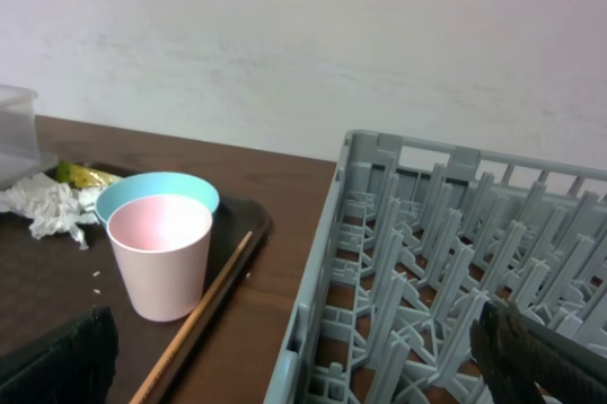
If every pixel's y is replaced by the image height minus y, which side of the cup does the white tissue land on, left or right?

left

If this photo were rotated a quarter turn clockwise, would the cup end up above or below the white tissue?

below

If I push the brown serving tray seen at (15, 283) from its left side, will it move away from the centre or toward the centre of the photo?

toward the centre

